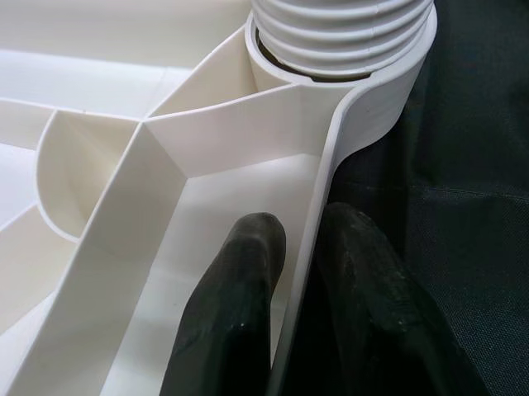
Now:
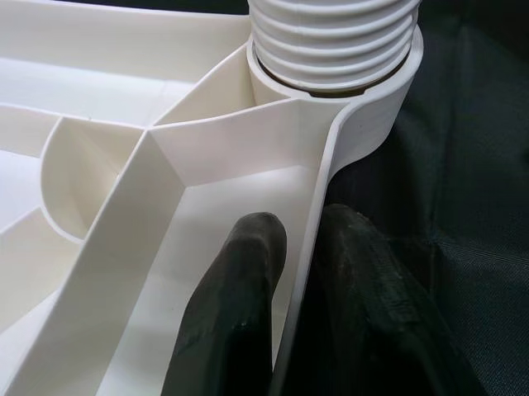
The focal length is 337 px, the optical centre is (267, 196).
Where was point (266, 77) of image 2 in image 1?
[266, 61]
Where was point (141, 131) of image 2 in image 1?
[136, 123]
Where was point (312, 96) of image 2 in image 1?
[314, 81]
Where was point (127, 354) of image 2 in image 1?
[134, 348]
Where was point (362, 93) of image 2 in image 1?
[368, 76]
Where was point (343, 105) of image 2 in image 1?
[348, 89]
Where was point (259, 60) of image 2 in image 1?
[260, 42]
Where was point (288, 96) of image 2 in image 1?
[288, 82]
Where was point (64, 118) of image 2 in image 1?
[58, 111]
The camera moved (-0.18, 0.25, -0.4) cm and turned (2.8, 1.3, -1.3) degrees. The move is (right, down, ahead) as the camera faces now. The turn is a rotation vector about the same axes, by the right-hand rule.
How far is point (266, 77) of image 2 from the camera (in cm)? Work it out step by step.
Same point in image 1: (266, 61)
Lens distortion: small
With the camera's turn undone = (266, 61) rotated by (-2.8, -1.3, 1.3) degrees = (261, 80)
Disparity in x = 261 − 266 = -5 px, too small to triangulate
Estimated depth ≈ 11.9 cm
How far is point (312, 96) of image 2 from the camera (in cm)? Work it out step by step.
Same point in image 1: (314, 81)
Lens distortion: small
With the camera's turn undone = (314, 81) rotated by (-2.8, -1.3, 1.3) degrees = (308, 100)
Disparity in x = 308 − 312 = -4 px, too small to triangulate
Estimated depth ≈ 11.3 cm
